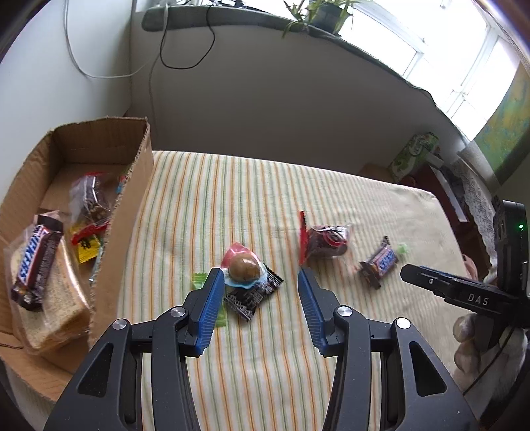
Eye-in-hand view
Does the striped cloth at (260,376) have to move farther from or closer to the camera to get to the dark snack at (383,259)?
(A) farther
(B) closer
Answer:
(A) farther
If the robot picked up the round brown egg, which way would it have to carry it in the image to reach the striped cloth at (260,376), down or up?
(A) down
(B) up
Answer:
(A) down
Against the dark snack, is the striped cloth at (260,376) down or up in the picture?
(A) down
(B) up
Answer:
(A) down
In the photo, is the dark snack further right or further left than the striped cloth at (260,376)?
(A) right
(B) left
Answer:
(A) right
